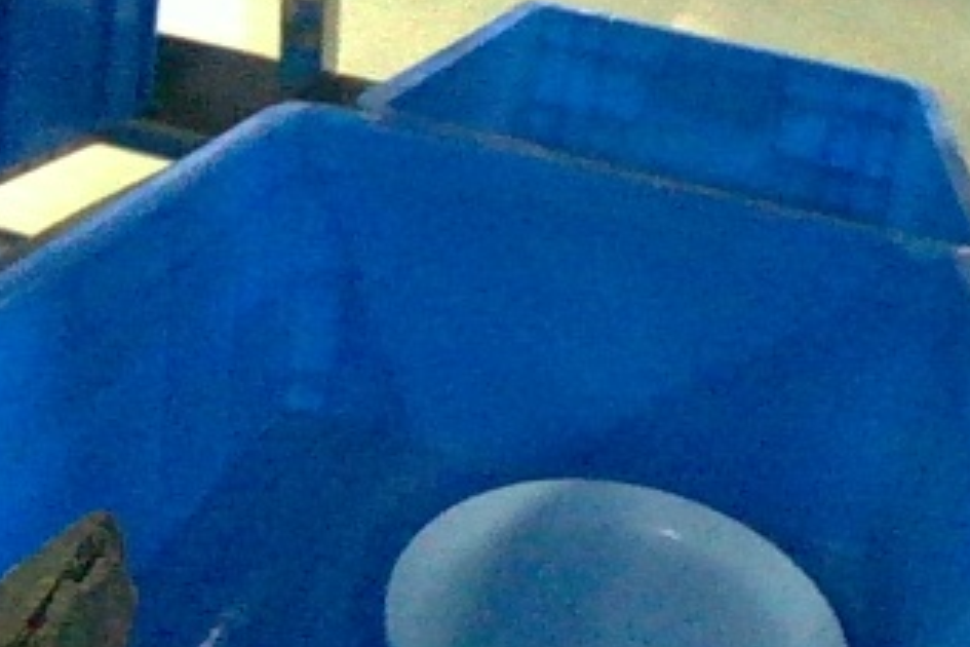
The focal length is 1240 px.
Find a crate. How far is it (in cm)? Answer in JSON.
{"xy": [842, 143], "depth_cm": 99.2}
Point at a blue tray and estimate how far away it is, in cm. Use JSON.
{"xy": [349, 321], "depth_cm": 61.8}
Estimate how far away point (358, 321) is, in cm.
61.7
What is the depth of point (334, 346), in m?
0.623
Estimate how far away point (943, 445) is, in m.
0.495
